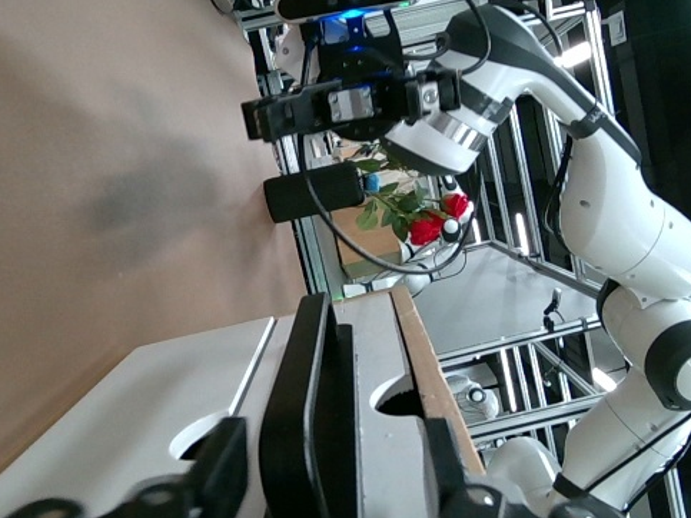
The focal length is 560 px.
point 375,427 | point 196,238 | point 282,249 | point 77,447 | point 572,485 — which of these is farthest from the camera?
point 282,249

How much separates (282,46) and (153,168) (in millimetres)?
195

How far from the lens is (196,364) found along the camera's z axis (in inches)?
13.36

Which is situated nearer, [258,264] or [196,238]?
[196,238]

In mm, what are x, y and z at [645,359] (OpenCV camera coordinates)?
(349, 117, 630)

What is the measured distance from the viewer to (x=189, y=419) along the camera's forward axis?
26.1 centimetres

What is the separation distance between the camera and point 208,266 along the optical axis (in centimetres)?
66.8

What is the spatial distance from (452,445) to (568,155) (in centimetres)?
50.1

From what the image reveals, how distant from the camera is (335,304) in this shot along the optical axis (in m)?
0.377

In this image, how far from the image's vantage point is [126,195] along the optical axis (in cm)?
47.7

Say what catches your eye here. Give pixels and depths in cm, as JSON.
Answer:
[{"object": "handle", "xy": [296, 415], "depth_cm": 15.0}]

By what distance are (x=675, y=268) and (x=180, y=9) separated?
2.431 ft

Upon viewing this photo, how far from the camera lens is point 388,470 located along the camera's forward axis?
178 mm

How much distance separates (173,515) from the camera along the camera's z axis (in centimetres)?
11.2

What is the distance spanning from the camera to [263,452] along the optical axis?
14.2cm

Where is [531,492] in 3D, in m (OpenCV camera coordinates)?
(0.254, 0.319, 0.755)

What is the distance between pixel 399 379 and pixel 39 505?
15.6cm

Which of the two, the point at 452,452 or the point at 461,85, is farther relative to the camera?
the point at 461,85
